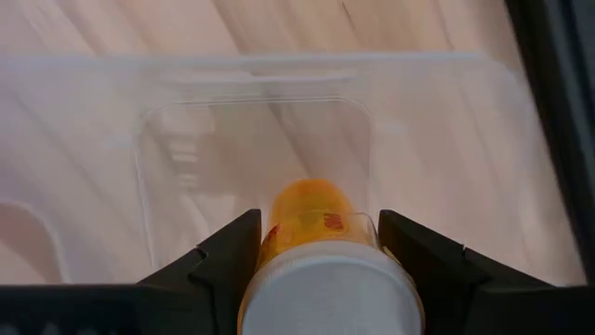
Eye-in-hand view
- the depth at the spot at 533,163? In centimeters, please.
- 18.6 cm
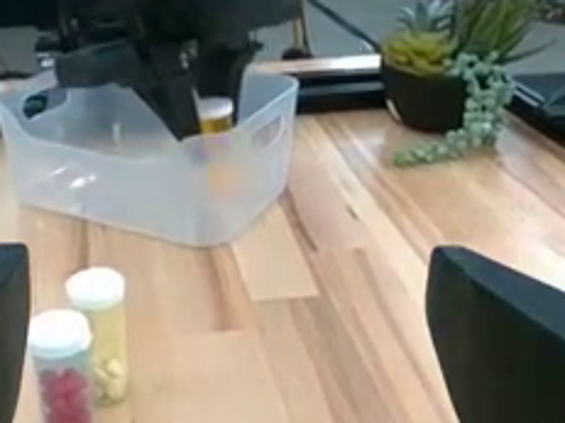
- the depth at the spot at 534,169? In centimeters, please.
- 64.6 cm
